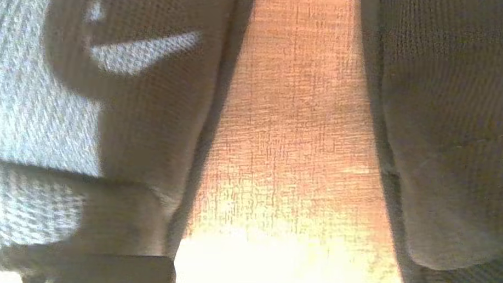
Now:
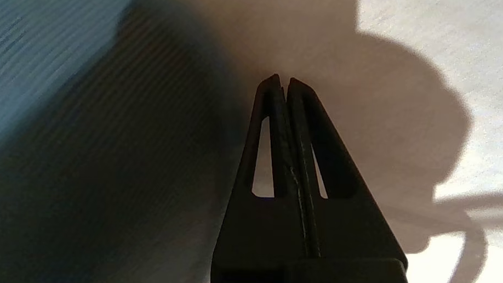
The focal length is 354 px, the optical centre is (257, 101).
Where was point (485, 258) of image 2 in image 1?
out of view
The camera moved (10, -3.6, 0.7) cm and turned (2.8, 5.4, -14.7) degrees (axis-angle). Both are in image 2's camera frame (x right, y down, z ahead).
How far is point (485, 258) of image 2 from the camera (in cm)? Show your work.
In image 1: out of view, so can't triangulate
Estimated depth ≈ 13.0 cm
